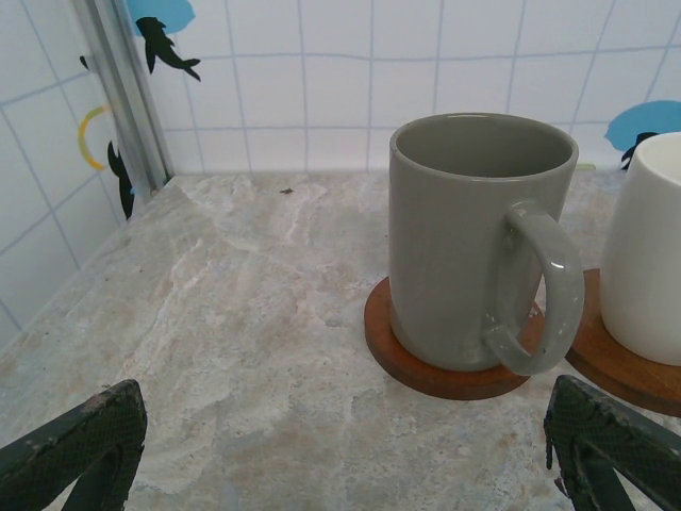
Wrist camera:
Query: Would you say the grey cup seen at [468, 246] is left or right of the gripper?
Result: right
Query: Give the along-axis distance from the fingertip plane to the grey cup seen at [468, 246]. [mm]
Result: 86
